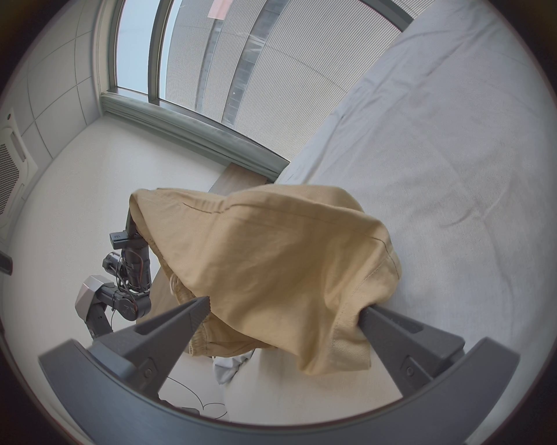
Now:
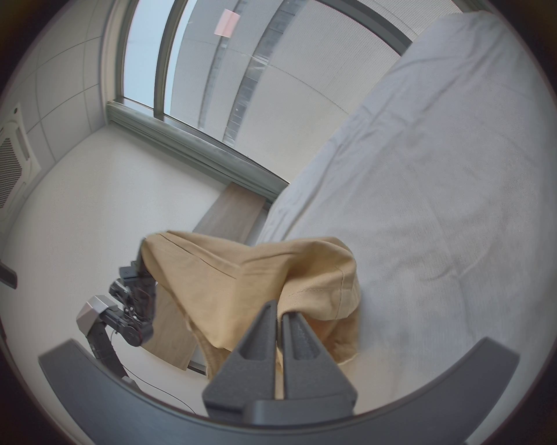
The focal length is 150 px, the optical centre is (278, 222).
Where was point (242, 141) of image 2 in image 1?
[241, 123]
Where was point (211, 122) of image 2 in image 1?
[208, 106]
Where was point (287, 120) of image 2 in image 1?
[287, 97]
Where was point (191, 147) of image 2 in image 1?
[189, 129]
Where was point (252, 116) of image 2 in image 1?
[250, 94]
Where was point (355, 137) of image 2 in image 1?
[358, 106]
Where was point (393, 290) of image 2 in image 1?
[411, 241]
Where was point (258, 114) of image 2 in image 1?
[256, 91]
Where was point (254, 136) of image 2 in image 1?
[253, 114]
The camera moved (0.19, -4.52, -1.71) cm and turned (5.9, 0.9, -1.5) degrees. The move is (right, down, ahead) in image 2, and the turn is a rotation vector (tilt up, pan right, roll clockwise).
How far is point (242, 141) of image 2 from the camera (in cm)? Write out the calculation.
In image 1: (241, 123)
Lens distortion: too large to triangulate
Depth ~ 126.4 cm
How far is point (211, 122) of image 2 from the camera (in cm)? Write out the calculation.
In image 1: (208, 106)
Lens distortion: too large to triangulate
Depth ~ 118.6 cm
